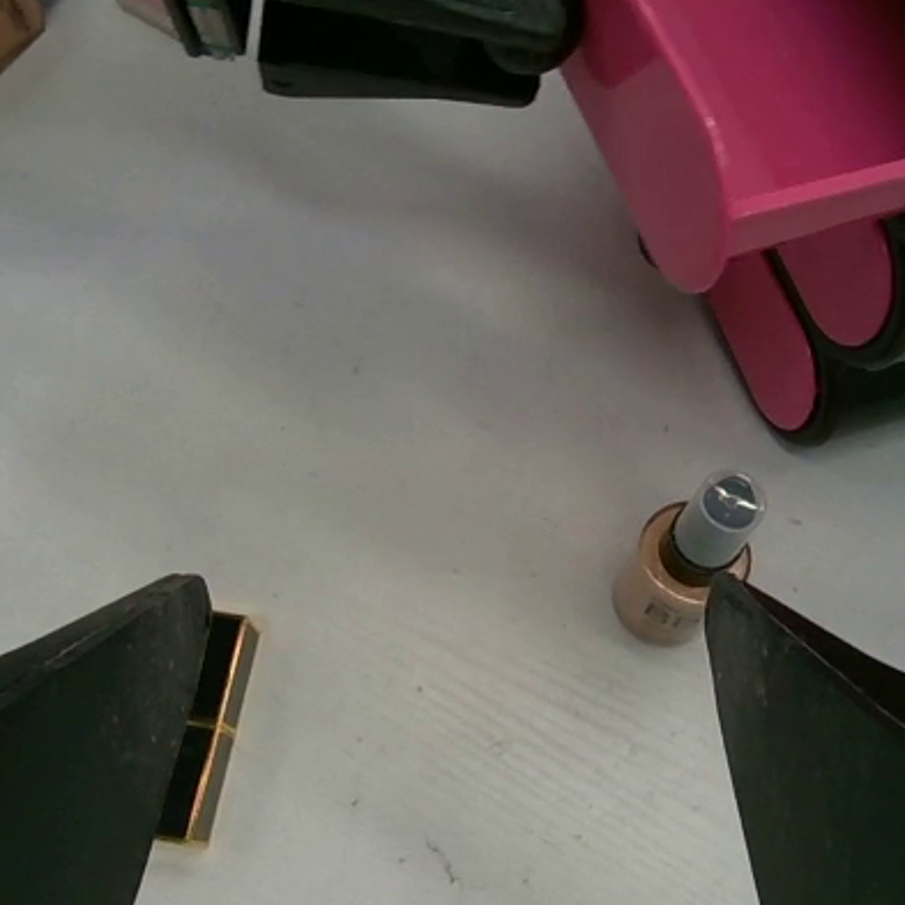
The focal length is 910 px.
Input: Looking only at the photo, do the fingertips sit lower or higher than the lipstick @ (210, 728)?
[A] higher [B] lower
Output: A
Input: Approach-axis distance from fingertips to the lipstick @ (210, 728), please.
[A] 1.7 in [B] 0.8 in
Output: A
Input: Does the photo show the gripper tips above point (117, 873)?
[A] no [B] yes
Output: B
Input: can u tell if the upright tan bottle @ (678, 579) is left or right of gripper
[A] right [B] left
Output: A
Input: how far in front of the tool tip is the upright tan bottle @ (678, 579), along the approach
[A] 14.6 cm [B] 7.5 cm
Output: B
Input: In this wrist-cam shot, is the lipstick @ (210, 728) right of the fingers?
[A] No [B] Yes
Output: A
